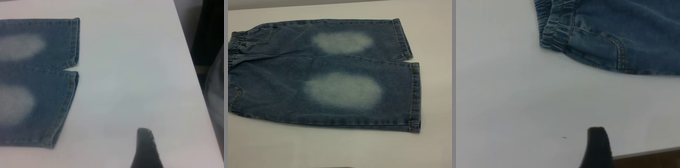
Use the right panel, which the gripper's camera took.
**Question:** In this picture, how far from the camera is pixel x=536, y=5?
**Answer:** 45.3 centimeters.

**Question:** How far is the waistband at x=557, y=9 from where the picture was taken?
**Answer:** 43.1 centimeters.

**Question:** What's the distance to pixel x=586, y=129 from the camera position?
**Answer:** 39.8 centimeters.

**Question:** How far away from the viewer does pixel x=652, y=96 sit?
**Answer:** 41.9 centimeters.

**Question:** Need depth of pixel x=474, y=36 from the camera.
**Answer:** 44.8 centimeters.

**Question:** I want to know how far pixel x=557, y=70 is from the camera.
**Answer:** 43.6 centimeters.

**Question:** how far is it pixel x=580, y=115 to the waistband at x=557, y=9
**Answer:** 15.7 centimeters.

